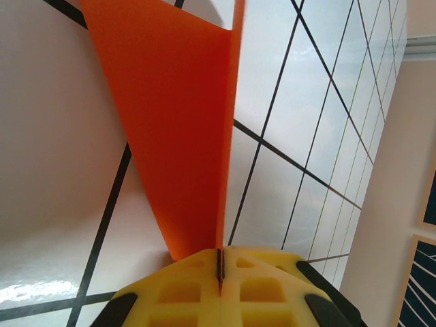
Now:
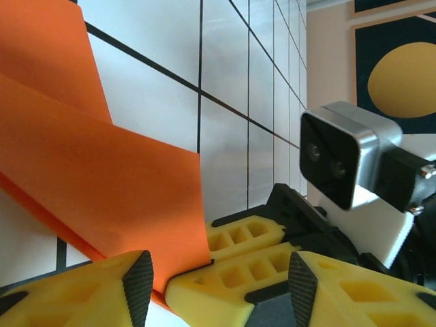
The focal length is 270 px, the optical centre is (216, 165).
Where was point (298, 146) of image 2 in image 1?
[352, 202]
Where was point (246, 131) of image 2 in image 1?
[299, 182]
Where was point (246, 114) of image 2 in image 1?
[304, 166]
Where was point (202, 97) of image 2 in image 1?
[262, 145]
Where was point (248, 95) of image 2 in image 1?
[312, 146]
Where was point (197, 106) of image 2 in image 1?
[255, 152]
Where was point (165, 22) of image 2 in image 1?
[244, 73]
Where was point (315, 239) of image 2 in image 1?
out of view
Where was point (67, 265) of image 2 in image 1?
[88, 293]
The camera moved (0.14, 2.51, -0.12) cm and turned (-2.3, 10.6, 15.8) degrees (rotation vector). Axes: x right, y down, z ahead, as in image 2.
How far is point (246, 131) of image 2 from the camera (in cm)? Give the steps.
In image 1: (299, 182)
Lens distortion: small
Corrected for the turn = (299, 182) rotated by (2.3, -10.6, -15.8) degrees = (247, 155)
Parallax in y = 155 − 131 = 24 px
Pixels from centre = 155 − 165 = -10 px
Depth = (focal length × move down − pixels from centre × move ahead) ÷ parallax = (270 × 2.51 − (-10) × (-0.12)) ÷ 24 = (677.7 − 1.2) ÷ 24 = 676.5 ÷ 24 = 28.2 cm
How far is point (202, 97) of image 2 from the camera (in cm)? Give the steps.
In image 1: (262, 145)
Lens distortion: small
Corrected for the turn = (262, 145) rotated by (2.3, -10.6, -15.8) degrees = (204, 130)
Parallax in y = 130 − 97 = 33 px
Pixels from centre = 130 − 165 = -35 px
Depth = (focal length × move down − pixels from centre × move ahead) ÷ parallax = (270 × 2.51 − (-35) × (-0.12)) ÷ 33 = (677.7 − 4.2) ÷ 33 = 673.5 ÷ 33 = 20.4 cm
